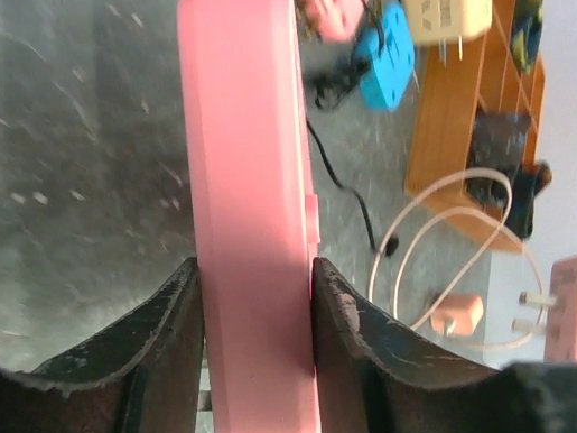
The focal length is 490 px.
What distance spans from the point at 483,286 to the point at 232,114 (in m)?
0.68

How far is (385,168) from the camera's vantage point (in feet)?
1.27

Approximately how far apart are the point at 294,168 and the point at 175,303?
4.6 centimetres

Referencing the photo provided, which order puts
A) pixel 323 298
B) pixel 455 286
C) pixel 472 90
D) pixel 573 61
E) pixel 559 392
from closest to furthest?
pixel 559 392 < pixel 323 298 < pixel 472 90 < pixel 455 286 < pixel 573 61

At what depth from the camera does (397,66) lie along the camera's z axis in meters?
0.35

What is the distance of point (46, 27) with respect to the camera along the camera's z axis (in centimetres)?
15.2

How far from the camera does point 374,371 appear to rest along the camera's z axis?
0.07 m

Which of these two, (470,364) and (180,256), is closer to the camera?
(470,364)

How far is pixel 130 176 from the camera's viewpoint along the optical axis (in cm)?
18.7

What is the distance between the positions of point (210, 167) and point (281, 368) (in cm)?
5.7

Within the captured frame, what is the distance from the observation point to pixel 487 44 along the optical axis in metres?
0.48

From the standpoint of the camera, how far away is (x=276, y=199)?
0.13 meters

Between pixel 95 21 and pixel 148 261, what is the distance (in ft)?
0.31

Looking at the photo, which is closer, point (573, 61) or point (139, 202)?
point (139, 202)

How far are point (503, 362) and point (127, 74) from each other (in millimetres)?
779

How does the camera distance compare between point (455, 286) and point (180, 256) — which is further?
point (455, 286)

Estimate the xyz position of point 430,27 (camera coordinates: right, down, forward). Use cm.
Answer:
(10.8, -14.4, 37.0)

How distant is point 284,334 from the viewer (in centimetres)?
13.1

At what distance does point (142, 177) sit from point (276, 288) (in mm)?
90

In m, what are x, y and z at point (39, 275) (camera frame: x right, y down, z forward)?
(-0.084, 0.020, 0.160)

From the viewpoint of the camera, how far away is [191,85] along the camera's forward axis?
12.2cm

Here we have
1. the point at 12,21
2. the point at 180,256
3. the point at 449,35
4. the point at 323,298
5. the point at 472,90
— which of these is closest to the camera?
the point at 323,298

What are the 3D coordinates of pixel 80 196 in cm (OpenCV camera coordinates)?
(-7.5, -0.7, 16.9)
